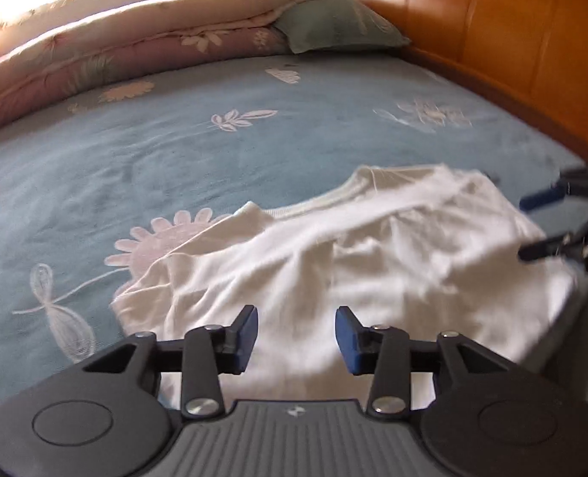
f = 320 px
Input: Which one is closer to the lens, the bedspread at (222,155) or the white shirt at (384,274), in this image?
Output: the white shirt
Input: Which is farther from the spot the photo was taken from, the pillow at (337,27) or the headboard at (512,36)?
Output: the pillow
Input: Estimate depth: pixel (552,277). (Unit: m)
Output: 0.272m
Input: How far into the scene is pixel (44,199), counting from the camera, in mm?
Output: 344mm
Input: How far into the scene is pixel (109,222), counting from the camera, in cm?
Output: 32.2cm
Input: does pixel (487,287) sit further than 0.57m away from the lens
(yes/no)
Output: no
